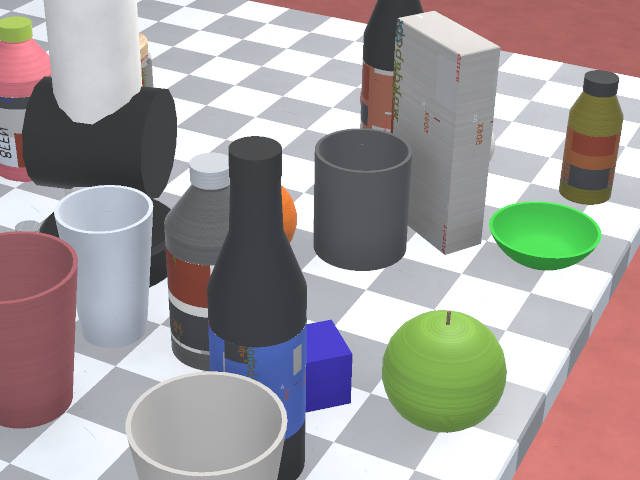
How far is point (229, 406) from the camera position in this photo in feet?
2.359

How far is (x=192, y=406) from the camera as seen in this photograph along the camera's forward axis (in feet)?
2.357

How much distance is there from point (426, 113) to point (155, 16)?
60.1 cm

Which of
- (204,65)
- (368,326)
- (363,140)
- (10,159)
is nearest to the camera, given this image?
(368,326)

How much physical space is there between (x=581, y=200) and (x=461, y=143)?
18.4cm

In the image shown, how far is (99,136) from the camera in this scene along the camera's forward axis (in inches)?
35.27

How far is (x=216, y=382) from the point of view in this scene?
0.714 m

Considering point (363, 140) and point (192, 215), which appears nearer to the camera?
point (192, 215)

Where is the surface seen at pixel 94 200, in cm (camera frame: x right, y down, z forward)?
(-16.7, -2.9, 89.2)

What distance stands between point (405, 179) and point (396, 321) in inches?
4.67

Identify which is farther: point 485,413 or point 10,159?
point 10,159

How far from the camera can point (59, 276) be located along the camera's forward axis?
82.3 centimetres

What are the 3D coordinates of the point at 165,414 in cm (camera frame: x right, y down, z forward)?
(-9.1, 10.3, 71.0)

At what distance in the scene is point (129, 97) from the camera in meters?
0.902

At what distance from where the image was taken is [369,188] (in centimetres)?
95.2

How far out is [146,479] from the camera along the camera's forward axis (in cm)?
66.0

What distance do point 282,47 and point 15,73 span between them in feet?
1.360
